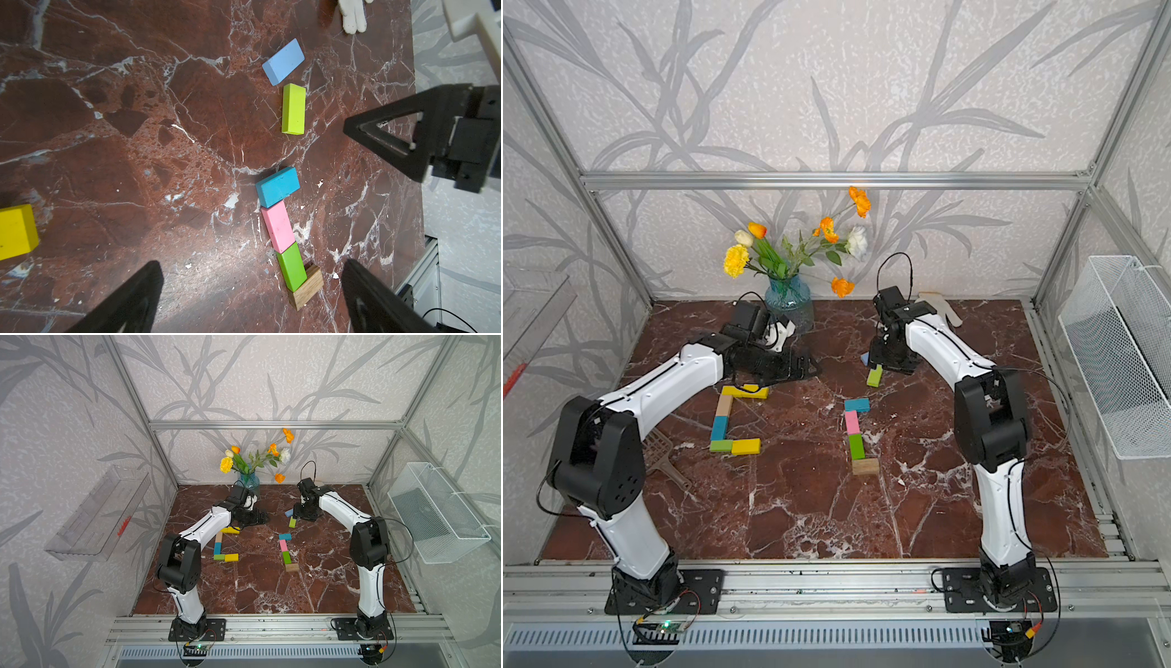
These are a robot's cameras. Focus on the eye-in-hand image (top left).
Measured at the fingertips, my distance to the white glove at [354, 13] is 421 millimeters.
